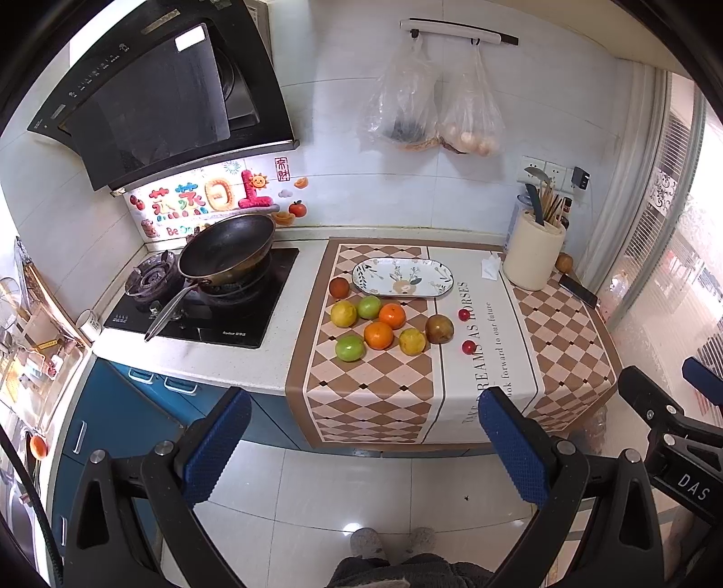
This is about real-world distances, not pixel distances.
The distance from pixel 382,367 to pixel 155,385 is 78.2 centimeters.
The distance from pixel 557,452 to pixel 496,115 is 74.8 centimeters.
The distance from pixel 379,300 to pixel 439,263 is 24.5 centimeters.
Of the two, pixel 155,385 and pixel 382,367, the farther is pixel 155,385.
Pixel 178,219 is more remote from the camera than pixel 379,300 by 22.8 centimeters.
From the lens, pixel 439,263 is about 77.9 centimeters away.
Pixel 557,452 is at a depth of 6.3 centimeters.
